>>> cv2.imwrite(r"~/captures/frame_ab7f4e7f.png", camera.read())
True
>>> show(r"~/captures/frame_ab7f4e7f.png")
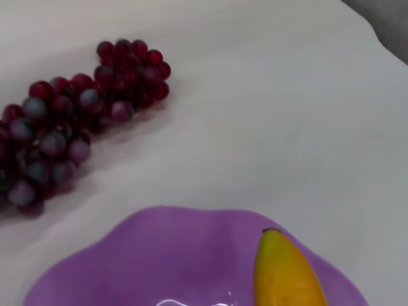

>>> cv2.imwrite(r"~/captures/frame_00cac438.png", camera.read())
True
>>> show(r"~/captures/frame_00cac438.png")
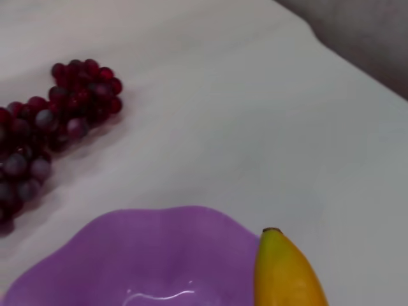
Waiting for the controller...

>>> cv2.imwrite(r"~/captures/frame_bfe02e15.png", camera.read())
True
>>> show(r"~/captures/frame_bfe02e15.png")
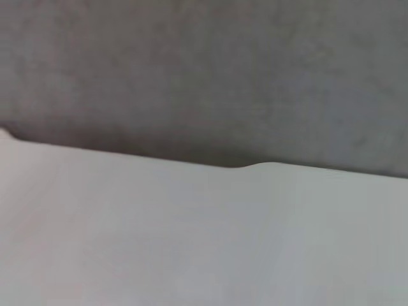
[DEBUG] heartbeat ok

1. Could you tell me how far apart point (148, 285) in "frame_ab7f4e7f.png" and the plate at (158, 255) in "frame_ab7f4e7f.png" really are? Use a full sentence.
From point (148, 285) in "frame_ab7f4e7f.png" to the plate at (158, 255) in "frame_ab7f4e7f.png" it is 0.8 inches.
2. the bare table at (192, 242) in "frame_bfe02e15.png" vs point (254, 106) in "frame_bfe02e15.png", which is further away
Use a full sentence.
Of the bare table at (192, 242) in "frame_bfe02e15.png" and point (254, 106) in "frame_bfe02e15.png", the one sitting further away is point (254, 106) in "frame_bfe02e15.png".
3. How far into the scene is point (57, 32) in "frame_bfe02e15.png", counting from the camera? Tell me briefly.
Measured from the camera, point (57, 32) in "frame_bfe02e15.png" is 19.2 inches away.
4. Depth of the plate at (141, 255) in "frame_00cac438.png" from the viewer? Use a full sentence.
The plate at (141, 255) in "frame_00cac438.png" is at a depth of 11.4 inches.
